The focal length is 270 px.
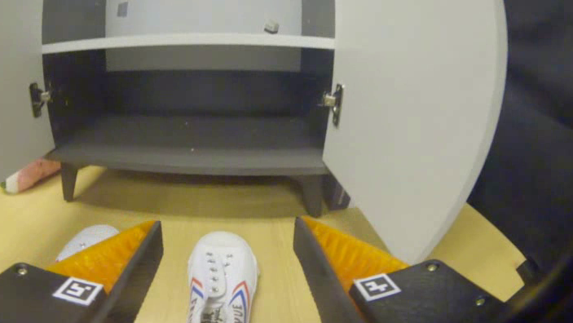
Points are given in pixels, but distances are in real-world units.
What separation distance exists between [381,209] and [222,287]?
195 millimetres

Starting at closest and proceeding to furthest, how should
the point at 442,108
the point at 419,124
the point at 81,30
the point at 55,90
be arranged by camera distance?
the point at 442,108 → the point at 419,124 → the point at 55,90 → the point at 81,30

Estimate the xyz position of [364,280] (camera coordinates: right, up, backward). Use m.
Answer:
(0.032, -0.052, -0.088)

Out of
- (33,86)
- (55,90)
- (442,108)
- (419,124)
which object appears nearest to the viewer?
(442,108)

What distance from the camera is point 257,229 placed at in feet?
1.367

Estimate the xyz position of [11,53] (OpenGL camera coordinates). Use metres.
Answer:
(-0.368, 0.149, -0.171)

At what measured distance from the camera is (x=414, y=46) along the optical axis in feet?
0.634

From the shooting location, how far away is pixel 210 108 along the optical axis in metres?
0.615

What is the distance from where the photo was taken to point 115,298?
70 mm

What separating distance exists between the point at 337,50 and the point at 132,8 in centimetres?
53.0

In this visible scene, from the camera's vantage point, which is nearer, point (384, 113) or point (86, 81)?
point (384, 113)

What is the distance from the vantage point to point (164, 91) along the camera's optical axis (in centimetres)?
57.3

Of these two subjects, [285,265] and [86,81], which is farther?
[86,81]

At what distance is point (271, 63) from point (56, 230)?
24.13 inches

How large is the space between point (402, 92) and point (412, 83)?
1.8 cm

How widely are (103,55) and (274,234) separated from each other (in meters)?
0.601

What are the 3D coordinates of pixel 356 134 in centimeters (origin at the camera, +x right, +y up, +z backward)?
(8.9, 3.4, -32.0)

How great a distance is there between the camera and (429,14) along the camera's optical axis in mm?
162

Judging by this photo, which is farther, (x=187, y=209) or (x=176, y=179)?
(x=176, y=179)

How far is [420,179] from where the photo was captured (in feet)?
0.694

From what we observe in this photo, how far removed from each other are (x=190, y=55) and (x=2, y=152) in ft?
1.569

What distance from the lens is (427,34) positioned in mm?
172

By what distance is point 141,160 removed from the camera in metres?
0.345
